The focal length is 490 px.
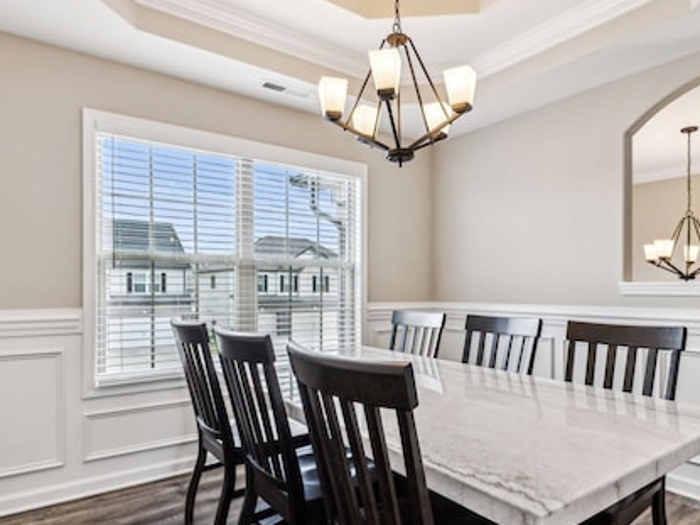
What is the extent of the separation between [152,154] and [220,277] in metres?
0.83

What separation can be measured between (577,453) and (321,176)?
9.88ft

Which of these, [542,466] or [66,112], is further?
[66,112]

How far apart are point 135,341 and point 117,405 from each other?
377 millimetres

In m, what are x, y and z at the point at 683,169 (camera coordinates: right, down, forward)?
(4.00, -1.10, 5.62)

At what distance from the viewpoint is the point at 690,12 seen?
2.28 meters

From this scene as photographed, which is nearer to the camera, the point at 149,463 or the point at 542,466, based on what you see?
the point at 542,466

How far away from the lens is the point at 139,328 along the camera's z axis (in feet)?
10.0

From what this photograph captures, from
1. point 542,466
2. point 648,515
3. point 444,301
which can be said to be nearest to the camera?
point 542,466

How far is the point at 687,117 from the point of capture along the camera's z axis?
161 inches

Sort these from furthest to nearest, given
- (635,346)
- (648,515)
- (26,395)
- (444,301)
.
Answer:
(444,301) > (26,395) > (648,515) > (635,346)

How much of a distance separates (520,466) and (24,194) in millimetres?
2819

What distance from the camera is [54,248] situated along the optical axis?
285cm

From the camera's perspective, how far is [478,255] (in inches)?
155

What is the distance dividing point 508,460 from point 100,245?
2655 mm

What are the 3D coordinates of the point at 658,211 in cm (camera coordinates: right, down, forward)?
(391, -64, 594)

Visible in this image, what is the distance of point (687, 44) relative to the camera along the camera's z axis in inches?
101

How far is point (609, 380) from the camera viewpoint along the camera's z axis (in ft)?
5.93

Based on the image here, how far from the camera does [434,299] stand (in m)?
4.32

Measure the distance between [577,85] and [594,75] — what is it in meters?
0.15

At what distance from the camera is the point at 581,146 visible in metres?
3.21

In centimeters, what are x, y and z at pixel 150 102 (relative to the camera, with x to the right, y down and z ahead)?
(-117, -95, 318)

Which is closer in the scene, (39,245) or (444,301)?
(39,245)
